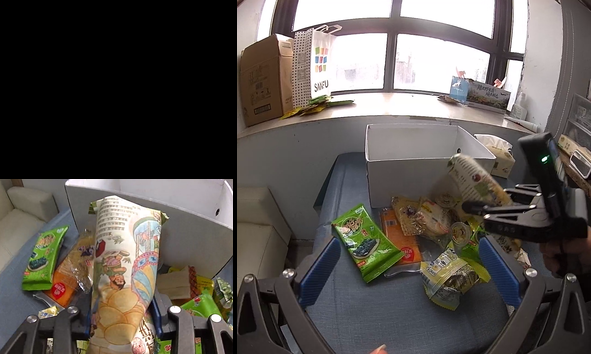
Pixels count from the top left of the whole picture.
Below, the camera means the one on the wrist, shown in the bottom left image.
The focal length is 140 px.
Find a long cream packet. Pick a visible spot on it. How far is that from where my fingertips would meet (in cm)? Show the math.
Where the fingertips would meet: pixel (123, 286), depth: about 12.9 cm
Long cream packet: pixel (125, 277), depth: about 7.5 cm
Ahead = object depth - fingertip depth = 7.5 - 12.9 = -5.4 cm
Right of the fingertips: about 0.0 cm
Down from the fingertips: about -2.1 cm
Total distance = sqrt(ahead^2 + right^2 + down^2) = sqrt((-5.4)^2 + 0.0^2 + (-2.1)^2) = 5.8 cm
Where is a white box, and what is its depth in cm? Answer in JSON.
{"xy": [193, 236], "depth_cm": 16.9}
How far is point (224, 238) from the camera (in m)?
0.146
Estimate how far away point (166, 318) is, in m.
0.072
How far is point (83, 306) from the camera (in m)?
0.084
